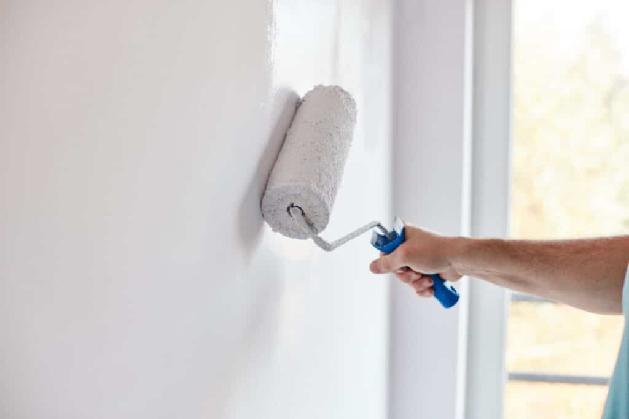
**How far apart are the paint roller @ (x=322, y=178) and the blue plastic grip @ (x=397, y=240) in real space, point to point? No need to be exact. Say it as you would aloud.**
One foot

**Compare the depth of the blue plastic grip and the surface at (x=209, y=304). Which is farther?**
The blue plastic grip

**distance from camera to the paint roller? No need to be exact. Say it as you would aloud.**
Five feet

**Between the surface at (x=249, y=205) and the surface at (x=96, y=276), how far is it? No need to be exact. Say it as you would aloud.**
One foot

